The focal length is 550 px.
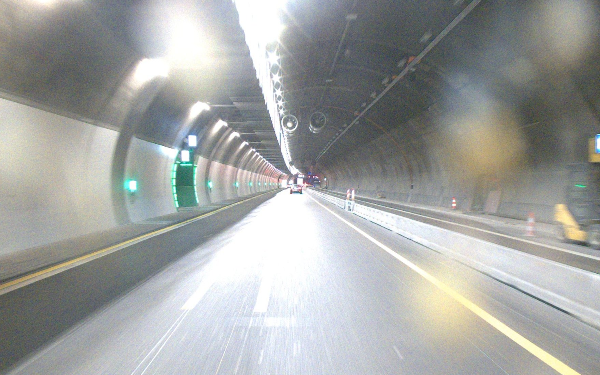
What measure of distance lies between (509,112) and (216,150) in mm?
21584

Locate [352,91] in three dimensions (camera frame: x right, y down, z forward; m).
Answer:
(3.79, -6.66, 39.80)

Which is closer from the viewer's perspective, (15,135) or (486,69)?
(15,135)

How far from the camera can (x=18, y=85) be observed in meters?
11.2

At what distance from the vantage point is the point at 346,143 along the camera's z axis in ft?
244

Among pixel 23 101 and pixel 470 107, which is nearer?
pixel 23 101

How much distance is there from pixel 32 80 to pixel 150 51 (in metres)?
5.03

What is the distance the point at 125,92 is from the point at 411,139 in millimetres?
30548

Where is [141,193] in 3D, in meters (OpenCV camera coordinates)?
(-6.26, 0.21, 21.82)

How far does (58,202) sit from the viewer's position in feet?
46.2

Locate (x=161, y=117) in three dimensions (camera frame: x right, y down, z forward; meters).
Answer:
(-5.56, -2.68, 22.09)

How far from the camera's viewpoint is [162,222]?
64.8 feet

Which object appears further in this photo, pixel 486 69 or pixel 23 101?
pixel 486 69

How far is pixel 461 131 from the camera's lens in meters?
31.2

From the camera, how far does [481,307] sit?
6913mm

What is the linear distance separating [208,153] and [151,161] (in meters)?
14.1

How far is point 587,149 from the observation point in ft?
65.3

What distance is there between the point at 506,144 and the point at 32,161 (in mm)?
21709

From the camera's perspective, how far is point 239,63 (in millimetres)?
17791

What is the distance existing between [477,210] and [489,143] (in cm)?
342

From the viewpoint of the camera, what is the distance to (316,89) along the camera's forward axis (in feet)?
134

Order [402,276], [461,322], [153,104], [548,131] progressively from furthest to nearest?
[548,131], [153,104], [402,276], [461,322]

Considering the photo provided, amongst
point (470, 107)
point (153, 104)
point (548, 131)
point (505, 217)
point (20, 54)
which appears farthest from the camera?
point (470, 107)
